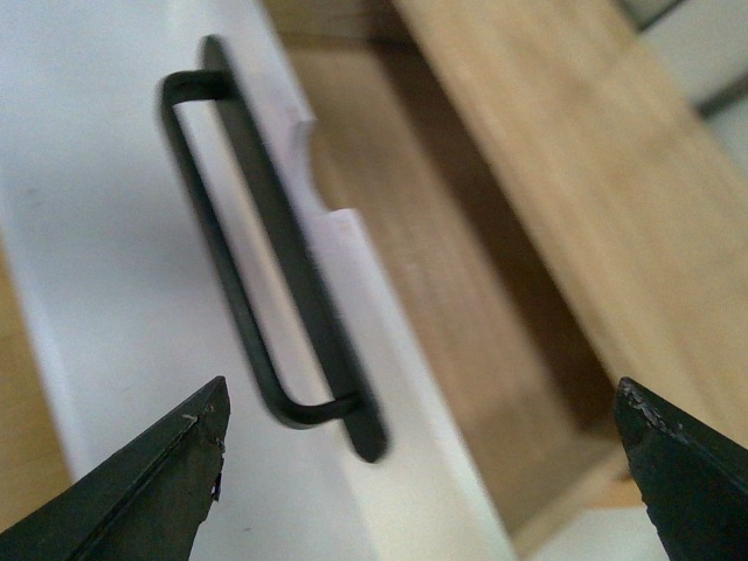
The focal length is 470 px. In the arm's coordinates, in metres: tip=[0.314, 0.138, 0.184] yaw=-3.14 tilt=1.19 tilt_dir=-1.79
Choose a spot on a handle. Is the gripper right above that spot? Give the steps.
Handle: pixel (235, 293)
Going straight down, the gripper lands at: (342, 431)
Error right in the image ~ -0.029 m
Error up in the image ~ 0.057 m
Image right, in the arm's axes = (cos(yaw), sin(yaw)) = (cos(-3.14), sin(-3.14)) = (-1.000, -0.002)
Image up, in the arm's axes = (-sin(yaw), cos(yaw)) = (0.002, -1.000)
Move = error right * image right + error up * image up = -0.029 * (-1.000, -0.002) + 0.057 * (0.002, -1.000) = (0.029, -0.057) m
New position = tip + move = (0.314, 0.138) + (0.029, -0.057) = (0.343, 0.081) m
Length of the move = sqrt(0.029**2 + (-0.057)**2) = 0.064 m
Lined up (within 0.02 m)? 0.064 >= 0.02, so no
